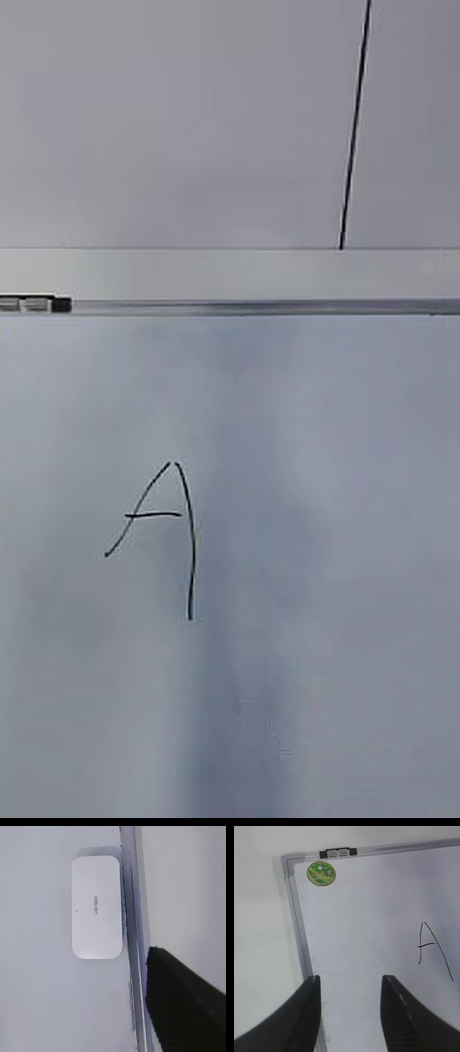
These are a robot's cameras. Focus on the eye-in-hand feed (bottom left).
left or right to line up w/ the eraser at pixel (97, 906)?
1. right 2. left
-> 1
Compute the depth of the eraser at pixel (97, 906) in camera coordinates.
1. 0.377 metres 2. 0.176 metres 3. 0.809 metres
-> 1
